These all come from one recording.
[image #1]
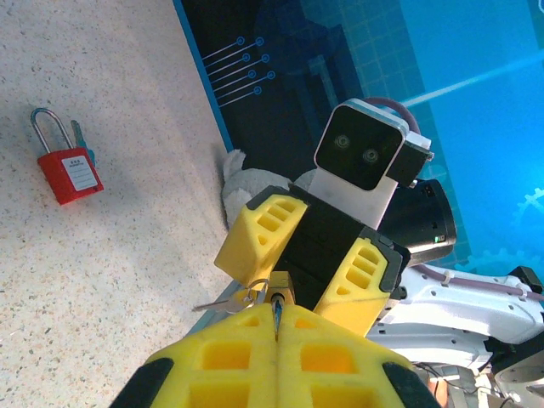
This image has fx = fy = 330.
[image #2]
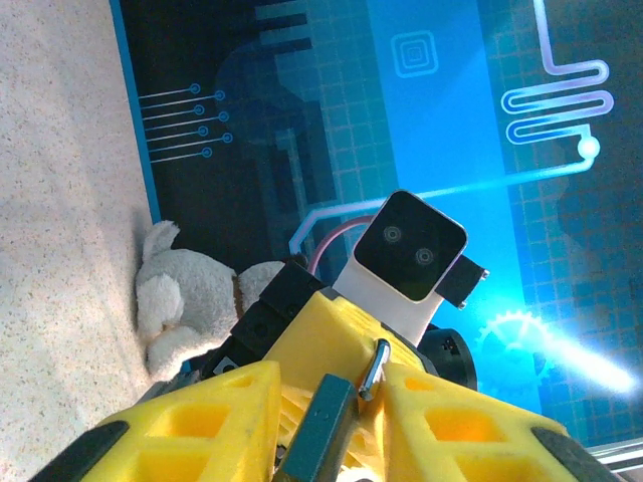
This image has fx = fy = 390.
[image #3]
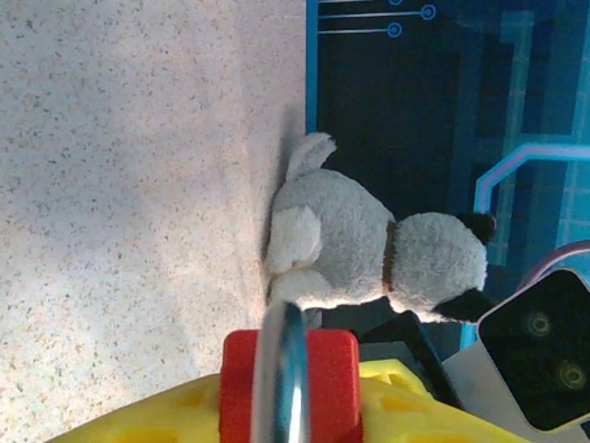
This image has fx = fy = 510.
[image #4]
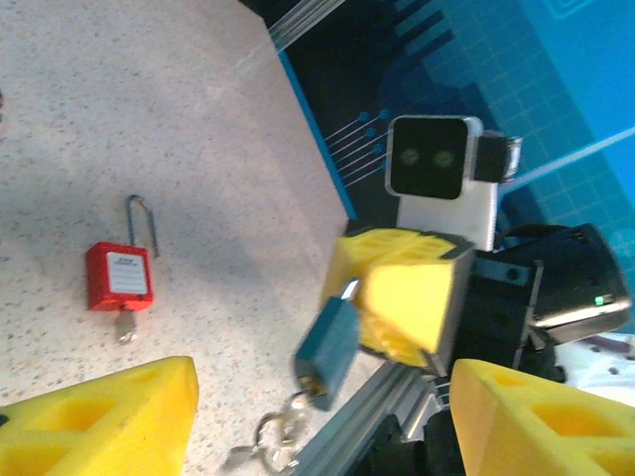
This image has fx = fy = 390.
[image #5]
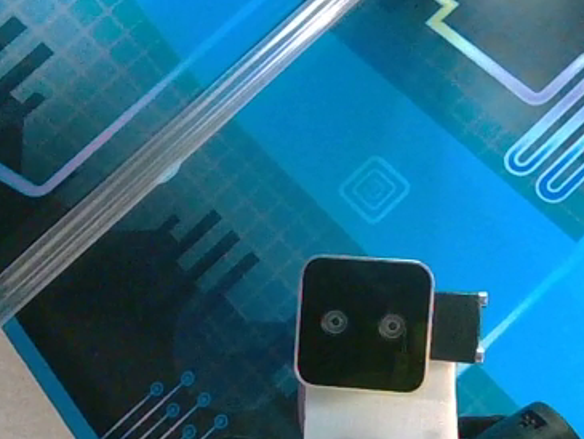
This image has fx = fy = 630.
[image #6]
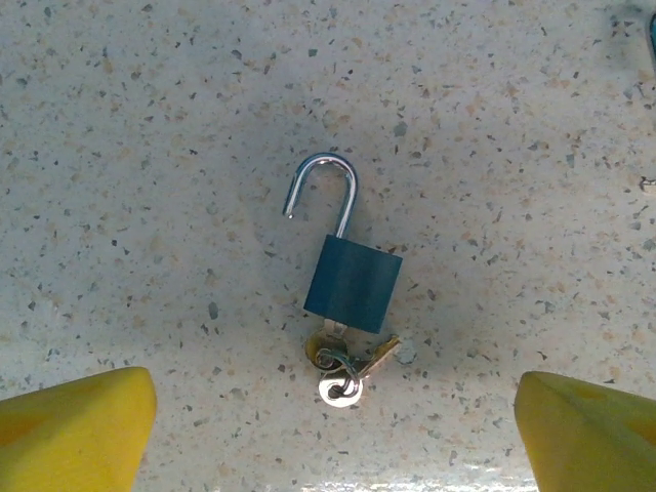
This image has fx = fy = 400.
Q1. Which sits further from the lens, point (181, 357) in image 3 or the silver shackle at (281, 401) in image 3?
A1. point (181, 357) in image 3

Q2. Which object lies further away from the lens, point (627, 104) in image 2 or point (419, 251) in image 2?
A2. point (627, 104) in image 2

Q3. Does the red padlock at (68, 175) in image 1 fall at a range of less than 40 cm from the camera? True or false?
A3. true

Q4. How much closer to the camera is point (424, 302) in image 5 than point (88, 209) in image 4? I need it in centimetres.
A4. 10.5 cm

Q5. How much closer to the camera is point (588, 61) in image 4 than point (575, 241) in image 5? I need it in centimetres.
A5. 12.6 cm

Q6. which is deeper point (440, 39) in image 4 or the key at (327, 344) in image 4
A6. point (440, 39) in image 4

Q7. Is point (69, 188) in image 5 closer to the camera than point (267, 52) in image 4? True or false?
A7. false

